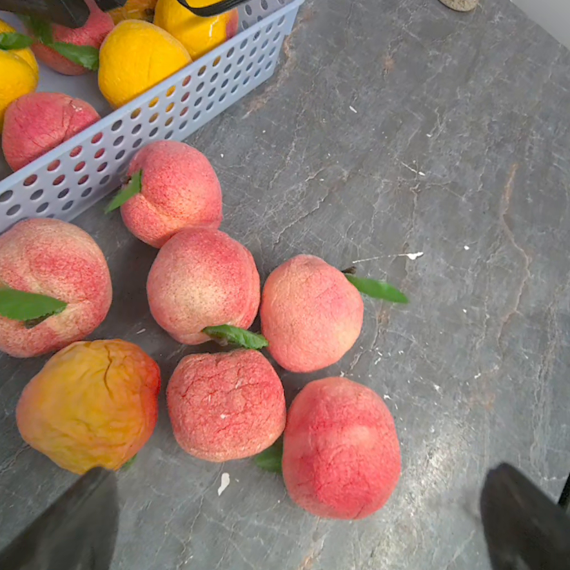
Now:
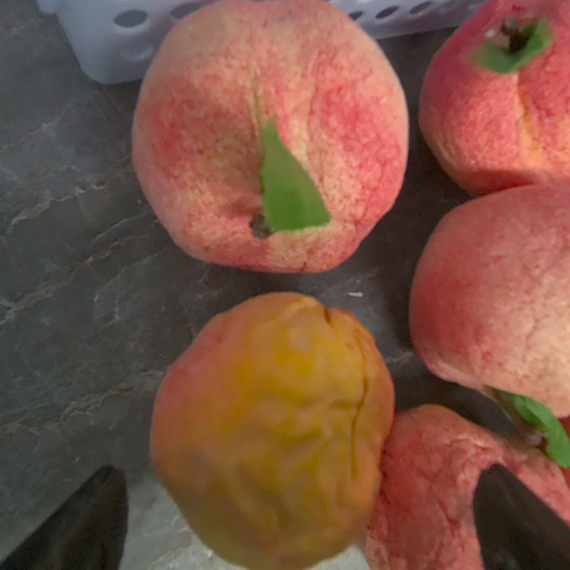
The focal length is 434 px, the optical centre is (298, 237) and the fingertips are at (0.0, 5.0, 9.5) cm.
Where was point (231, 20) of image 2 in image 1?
out of view
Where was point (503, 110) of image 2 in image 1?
[145, 212]
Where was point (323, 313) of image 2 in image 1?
[85, 343]
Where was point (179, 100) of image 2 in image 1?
out of view
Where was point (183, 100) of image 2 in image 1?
out of view
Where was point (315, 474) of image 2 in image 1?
[92, 403]
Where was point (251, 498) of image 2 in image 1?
[67, 426]
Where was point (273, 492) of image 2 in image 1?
[75, 418]
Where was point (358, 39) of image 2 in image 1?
[44, 230]
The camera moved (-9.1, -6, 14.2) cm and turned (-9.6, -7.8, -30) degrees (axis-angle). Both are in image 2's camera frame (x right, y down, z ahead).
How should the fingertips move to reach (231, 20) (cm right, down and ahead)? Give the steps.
Match in image 1: out of view, so can't triangulate
Depth ≈ 9.8 cm
Right of the camera ≈ -1.5 cm
Down from the camera ≈ -4.6 cm
From the fingertips = (right, down, depth) - fingertips = (-1.5, -4.6, 9.8) - (0.0, 5.0, 9.5) = (-1.5, -9.6, 0.3) cm
Between the fingers? no
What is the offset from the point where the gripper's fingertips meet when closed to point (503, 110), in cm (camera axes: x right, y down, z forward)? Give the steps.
Match in image 1: (145, 212)
Lens distortion: small
With the camera's turn undone = (145, 212) rotated by (9.6, 7.8, 30) degrees = (253, 84)
Disparity in x = 253 - 503 = -250 px
Pixels from centre = 253 - 298 = -45 px
Depth = (focal length * move right - pixels from centre * move ahead) / disparity = (434 * (-9.1) - (-45) * 14.2) / (-250) = (-3949.4 - (-639)) / (-250) = -3310.4 / (-250) = 13.2 cm
Right of the camera ≈ 6.3 cm
Down from the camera ≈ -3.6 cm
From the fingertips = (right, down, depth) - fingertips = (6.3, -3.6, 13.2) - (0.0, 5.0, 9.5) = (6.3, -8.6, 3.7) cm
Between the fingers? no
